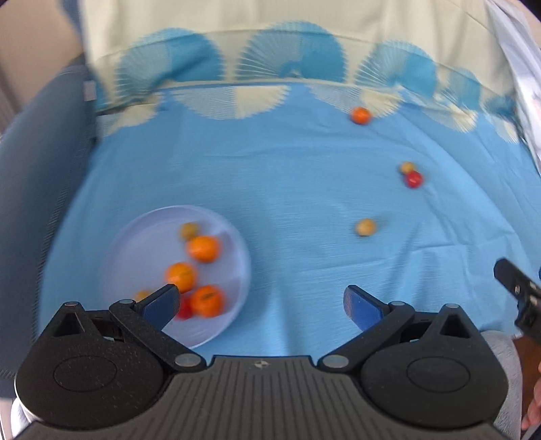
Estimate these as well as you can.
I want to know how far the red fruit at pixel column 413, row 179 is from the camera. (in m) 0.376 m.
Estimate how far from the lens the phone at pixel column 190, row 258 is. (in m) This image doesn't seem to have a phone in it.
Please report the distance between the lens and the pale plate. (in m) 0.324 m.
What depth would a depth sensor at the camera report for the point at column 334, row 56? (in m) 0.480 m.
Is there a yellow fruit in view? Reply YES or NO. YES.
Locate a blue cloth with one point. column 287, row 169
